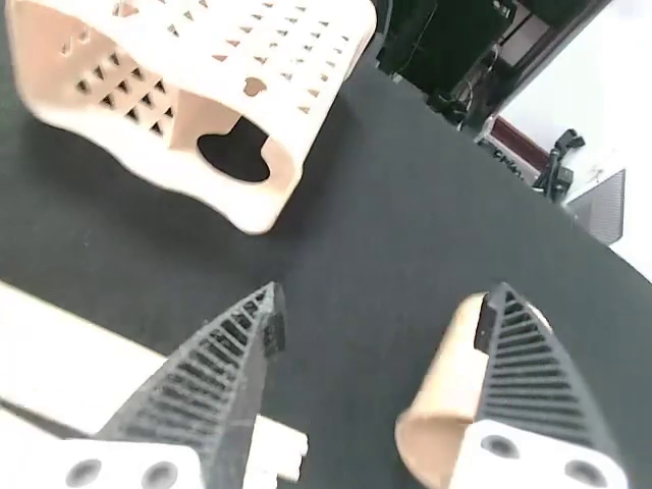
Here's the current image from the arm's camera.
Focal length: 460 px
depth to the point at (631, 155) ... 112.6 centimeters.
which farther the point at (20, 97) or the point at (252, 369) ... The point at (20, 97).
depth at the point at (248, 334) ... 11.1 centimeters.
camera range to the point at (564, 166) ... 143.9 centimeters.
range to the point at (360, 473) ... 22.0 centimeters.
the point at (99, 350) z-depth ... 20.1 centimeters.
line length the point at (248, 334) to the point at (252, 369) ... 0.8 centimeters.
